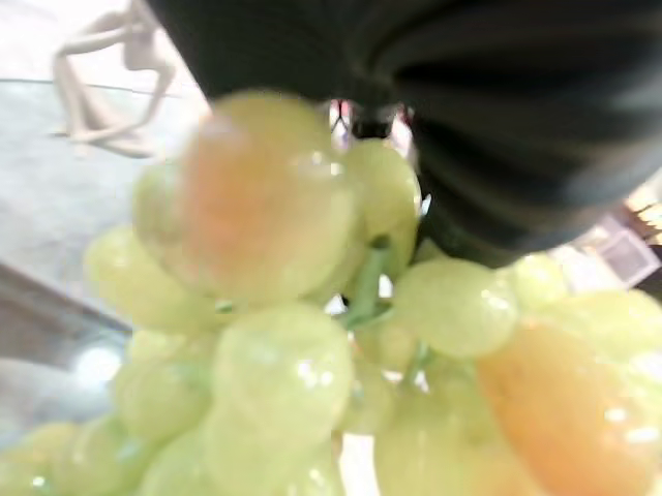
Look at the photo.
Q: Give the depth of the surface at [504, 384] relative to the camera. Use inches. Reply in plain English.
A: The camera depth at the surface at [504, 384] is 3.1 inches.
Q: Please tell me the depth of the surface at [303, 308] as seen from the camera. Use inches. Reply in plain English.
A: The surface at [303, 308] appears at a camera distance of 2.7 inches.
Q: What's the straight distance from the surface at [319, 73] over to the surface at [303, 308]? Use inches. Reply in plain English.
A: Straight-line distance, the surface at [319, 73] to the surface at [303, 308]: 1.8 inches.
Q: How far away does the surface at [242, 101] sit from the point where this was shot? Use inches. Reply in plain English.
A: The estimated depth of the surface at [242, 101] from the camera is 2.4 inches.
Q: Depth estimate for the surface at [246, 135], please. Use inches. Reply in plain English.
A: From the lens, the surface at [246, 135] is about 2.3 inches away.
